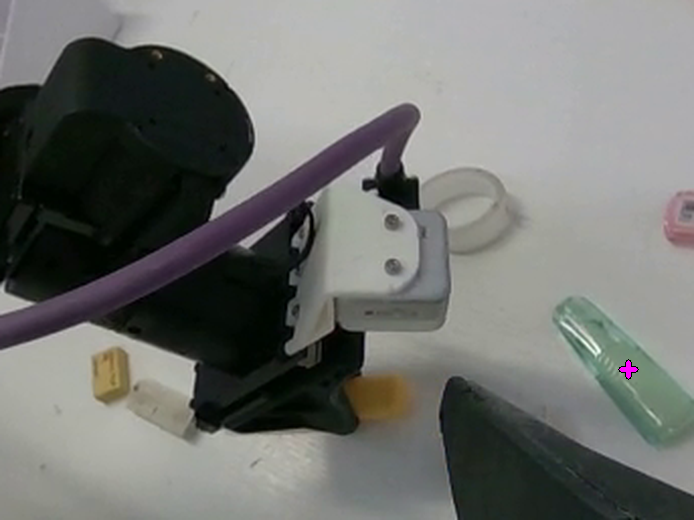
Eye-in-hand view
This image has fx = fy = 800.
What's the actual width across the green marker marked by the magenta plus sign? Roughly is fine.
0.03 m
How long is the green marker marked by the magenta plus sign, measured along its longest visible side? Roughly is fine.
0.09 m
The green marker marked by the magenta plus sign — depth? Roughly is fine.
0.37 m
